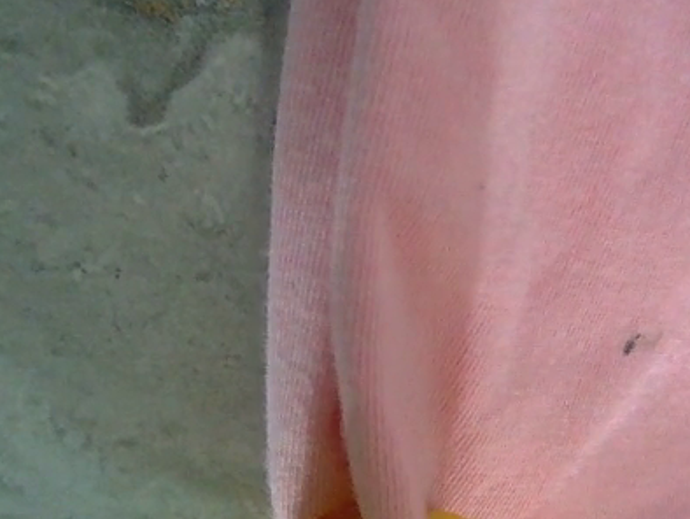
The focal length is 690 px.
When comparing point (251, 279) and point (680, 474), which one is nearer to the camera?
point (251, 279)

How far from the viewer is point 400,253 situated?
7.2cm

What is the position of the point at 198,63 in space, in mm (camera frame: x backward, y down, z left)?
(-71, -19, 14)

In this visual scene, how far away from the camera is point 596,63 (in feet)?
0.257

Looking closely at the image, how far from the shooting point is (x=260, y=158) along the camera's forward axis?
75 millimetres

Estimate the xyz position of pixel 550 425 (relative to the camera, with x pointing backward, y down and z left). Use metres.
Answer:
(-0.088, 0.022, -0.027)

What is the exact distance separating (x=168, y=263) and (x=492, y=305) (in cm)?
3.7

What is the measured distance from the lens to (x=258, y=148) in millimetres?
75

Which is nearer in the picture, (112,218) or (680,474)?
(112,218)

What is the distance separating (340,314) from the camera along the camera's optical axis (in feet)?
0.231

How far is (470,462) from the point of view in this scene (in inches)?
3.33

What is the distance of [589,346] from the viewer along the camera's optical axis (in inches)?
3.44

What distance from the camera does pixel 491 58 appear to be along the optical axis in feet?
0.237

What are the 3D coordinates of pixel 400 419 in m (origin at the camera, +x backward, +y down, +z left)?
(-0.074, 0.017, -0.006)

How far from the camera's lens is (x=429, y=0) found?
0.067 metres

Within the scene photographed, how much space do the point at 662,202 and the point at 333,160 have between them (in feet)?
0.146

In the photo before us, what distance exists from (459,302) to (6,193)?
0.048 meters

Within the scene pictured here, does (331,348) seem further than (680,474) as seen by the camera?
No

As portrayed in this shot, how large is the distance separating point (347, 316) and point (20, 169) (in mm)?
34

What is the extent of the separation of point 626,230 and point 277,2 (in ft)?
0.163

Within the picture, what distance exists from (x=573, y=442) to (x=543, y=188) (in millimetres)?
36
